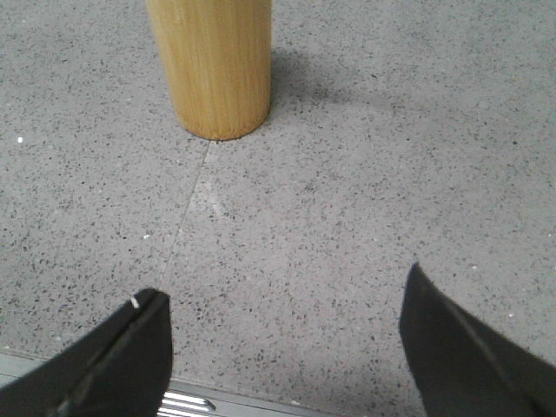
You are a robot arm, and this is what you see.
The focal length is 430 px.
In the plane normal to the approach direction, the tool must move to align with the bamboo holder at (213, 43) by 4.2 cm to the left and 6.8 cm up.
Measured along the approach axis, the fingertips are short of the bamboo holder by 18.3 cm.
